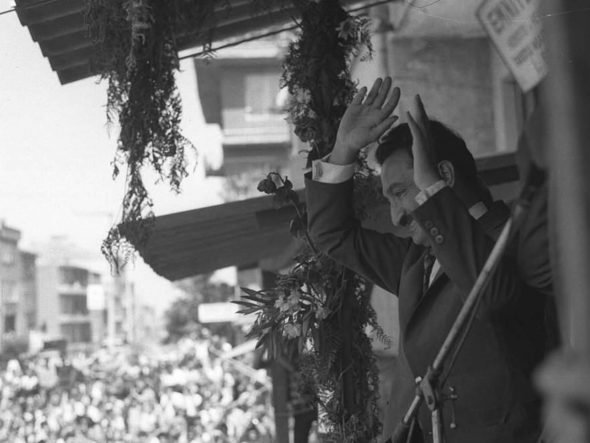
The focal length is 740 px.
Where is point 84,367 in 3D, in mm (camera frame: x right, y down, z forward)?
(-4187, 2893, 14600)

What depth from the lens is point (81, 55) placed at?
9.36ft

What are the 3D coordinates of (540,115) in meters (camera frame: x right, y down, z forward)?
(0.25, -0.11, 0.76)

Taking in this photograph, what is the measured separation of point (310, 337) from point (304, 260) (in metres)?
0.25

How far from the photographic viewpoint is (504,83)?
6424mm

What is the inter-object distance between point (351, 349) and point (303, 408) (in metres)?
2.60

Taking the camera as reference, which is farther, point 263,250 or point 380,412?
point 263,250

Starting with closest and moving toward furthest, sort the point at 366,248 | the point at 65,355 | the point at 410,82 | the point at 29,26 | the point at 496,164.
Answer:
the point at 366,248
the point at 29,26
the point at 496,164
the point at 410,82
the point at 65,355

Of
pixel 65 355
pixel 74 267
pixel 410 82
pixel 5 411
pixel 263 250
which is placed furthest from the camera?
pixel 74 267

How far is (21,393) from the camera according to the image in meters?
13.0

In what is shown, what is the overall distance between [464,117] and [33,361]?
12.3 meters

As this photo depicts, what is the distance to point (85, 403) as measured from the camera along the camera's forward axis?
12397mm

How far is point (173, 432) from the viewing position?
36.1 ft

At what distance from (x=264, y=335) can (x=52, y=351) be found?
19341 mm

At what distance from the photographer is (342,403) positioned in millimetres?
2271

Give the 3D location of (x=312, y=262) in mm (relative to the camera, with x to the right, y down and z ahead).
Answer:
(58, 133, 2401)

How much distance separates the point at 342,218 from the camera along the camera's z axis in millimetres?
2084

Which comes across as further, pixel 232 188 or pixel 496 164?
pixel 232 188

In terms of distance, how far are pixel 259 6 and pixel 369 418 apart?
1583 millimetres

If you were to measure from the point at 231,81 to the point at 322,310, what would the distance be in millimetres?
21547

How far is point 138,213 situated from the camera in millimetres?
2472

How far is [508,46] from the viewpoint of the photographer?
2.46 meters

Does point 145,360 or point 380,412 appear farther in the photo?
point 145,360
